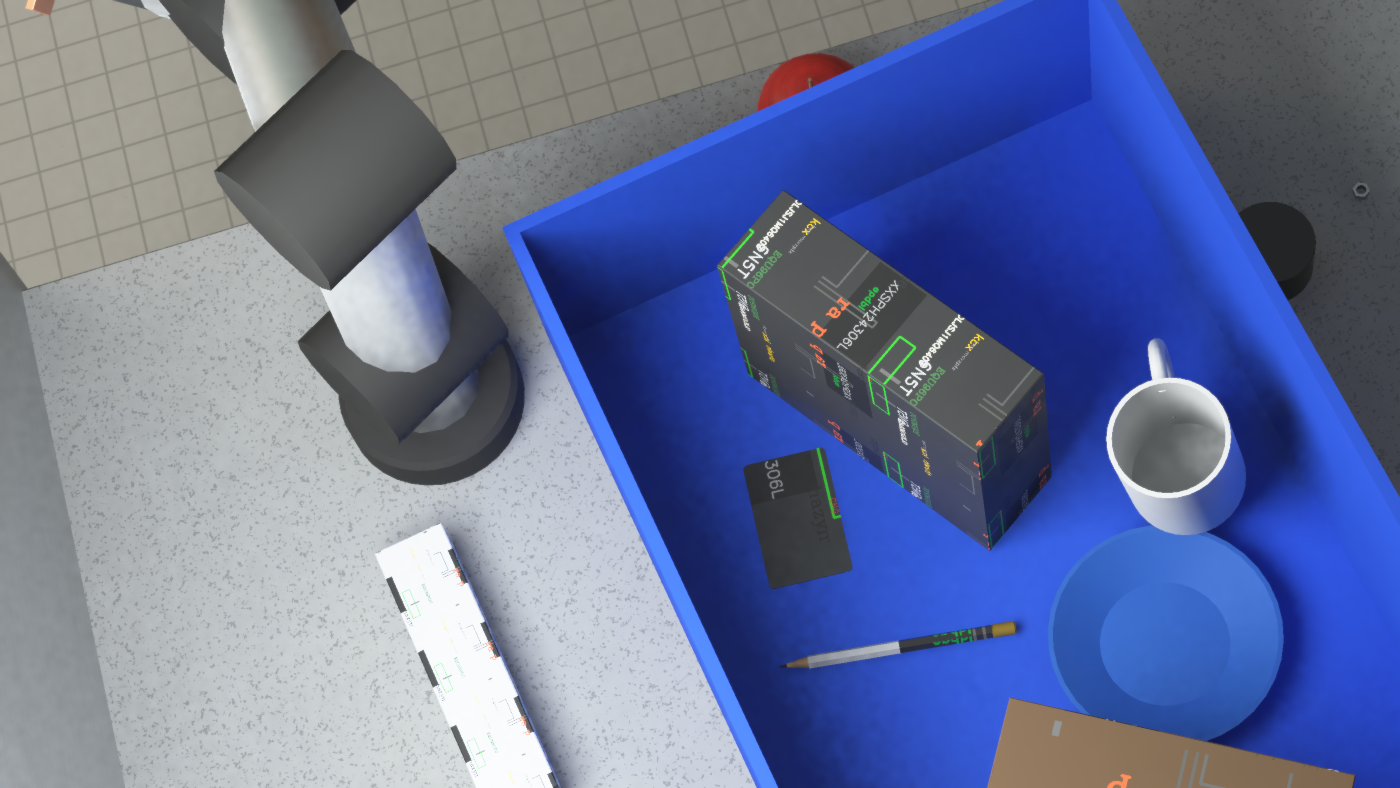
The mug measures 0.08 meters across.
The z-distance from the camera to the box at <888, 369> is 2.00 meters.
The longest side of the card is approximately 0.08 meters.
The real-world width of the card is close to 0.05 meters.
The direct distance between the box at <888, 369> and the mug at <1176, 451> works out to 0.22 meters.
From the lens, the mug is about 2.11 meters away.
